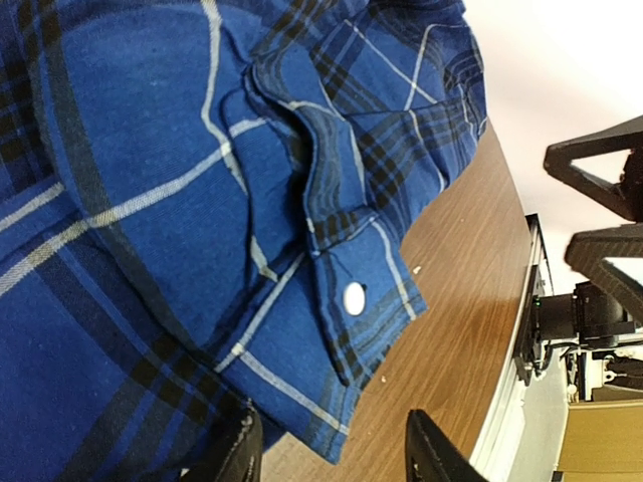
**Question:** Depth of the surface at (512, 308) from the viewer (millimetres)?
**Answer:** 364 millimetres.

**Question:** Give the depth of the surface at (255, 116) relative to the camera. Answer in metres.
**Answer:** 0.094 metres.

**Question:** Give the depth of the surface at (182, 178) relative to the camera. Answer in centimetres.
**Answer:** 7.6 centimetres.

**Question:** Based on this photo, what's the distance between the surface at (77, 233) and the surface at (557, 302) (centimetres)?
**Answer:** 48.7 centimetres.

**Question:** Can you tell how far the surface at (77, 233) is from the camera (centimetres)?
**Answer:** 6.7 centimetres.

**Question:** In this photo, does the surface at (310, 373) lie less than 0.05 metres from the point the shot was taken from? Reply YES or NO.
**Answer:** NO.

